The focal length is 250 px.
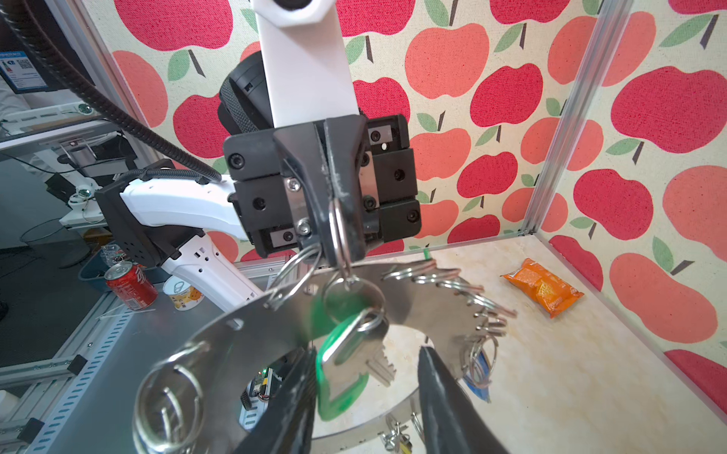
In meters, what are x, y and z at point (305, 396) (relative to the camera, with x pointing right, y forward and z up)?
(-0.019, 0.077, -0.051)

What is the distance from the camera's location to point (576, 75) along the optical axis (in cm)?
62.1

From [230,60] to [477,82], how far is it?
0.53m

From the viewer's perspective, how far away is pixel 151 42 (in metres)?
0.47

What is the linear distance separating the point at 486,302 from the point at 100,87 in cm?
70.8

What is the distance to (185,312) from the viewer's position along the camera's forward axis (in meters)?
0.65

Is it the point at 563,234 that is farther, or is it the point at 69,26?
the point at 563,234

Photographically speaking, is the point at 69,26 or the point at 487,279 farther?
the point at 487,279

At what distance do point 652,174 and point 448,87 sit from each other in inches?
17.85

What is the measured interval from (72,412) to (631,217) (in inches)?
48.06

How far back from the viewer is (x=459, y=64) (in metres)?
0.56

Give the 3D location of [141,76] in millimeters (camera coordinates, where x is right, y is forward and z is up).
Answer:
(-442, 496, 254)

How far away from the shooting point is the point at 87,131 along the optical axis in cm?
60.7

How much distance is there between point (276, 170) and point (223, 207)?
169 mm

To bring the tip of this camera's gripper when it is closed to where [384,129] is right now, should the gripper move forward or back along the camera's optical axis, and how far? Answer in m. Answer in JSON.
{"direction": "forward", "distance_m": 0.057}

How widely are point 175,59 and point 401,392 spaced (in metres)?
0.74

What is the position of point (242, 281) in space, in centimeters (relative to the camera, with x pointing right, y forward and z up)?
(-20.5, 41.8, -10.0)

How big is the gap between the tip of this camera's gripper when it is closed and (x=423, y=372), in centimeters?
2.2

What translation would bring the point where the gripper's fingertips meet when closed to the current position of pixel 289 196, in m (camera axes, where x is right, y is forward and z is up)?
(-0.038, 0.035, 0.060)

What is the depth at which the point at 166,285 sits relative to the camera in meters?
0.65

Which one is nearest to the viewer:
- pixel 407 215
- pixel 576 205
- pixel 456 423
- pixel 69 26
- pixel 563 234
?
pixel 456 423

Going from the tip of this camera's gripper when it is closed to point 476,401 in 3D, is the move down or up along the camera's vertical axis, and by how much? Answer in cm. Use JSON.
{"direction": "down", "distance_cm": 27.4}

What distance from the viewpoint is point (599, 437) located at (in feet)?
1.40

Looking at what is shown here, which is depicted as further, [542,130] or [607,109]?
[542,130]

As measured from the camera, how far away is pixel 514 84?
0.61 metres

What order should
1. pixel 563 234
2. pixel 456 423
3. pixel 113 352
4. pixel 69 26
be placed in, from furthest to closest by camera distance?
1. pixel 563 234
2. pixel 113 352
3. pixel 69 26
4. pixel 456 423

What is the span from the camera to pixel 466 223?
0.83m
